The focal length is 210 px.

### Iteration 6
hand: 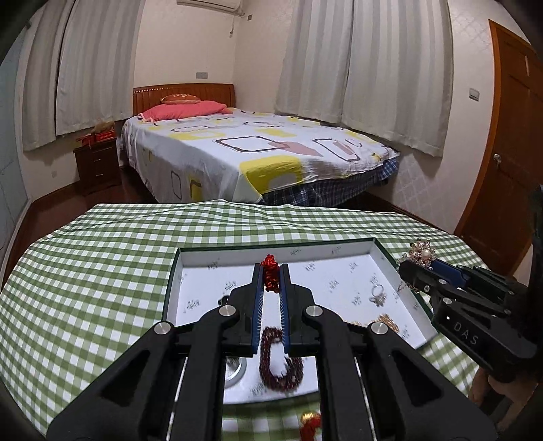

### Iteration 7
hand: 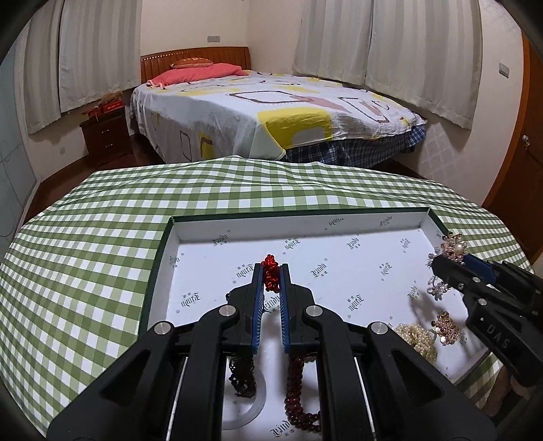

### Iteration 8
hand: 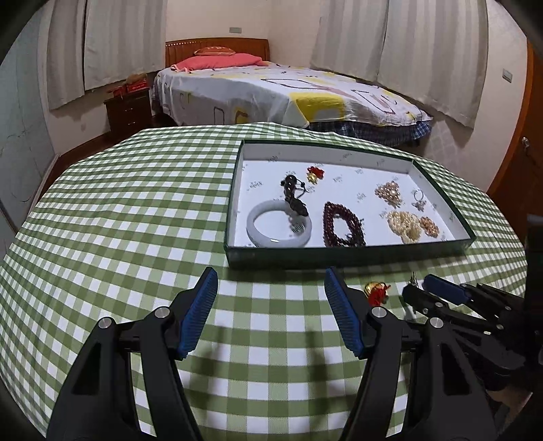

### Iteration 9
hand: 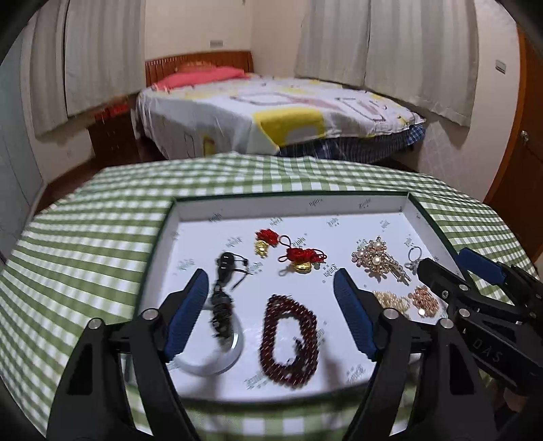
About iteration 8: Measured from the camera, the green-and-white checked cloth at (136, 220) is 22 centimeters away.
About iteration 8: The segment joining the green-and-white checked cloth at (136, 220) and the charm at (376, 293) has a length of 27 centimeters.
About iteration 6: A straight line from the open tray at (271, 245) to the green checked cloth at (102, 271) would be 29 centimeters long.
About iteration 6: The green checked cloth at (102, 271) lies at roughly 25 centimeters from the camera.
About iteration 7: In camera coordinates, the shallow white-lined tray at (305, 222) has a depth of 22 centimeters.
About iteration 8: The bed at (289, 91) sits 50 centimeters from the camera.
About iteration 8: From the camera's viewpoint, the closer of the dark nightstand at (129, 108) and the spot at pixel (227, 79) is the spot at pixel (227, 79).
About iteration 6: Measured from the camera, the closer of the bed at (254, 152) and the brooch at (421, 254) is the brooch.
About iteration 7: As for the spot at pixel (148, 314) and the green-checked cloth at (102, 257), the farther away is the green-checked cloth at (102, 257).
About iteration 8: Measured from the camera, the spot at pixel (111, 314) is 13 centimeters away.
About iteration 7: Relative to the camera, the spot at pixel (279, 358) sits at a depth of 13 centimeters.
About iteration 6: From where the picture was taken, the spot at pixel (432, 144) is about 110 centimeters away.
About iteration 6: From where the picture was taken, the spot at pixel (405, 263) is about 15 centimeters away.
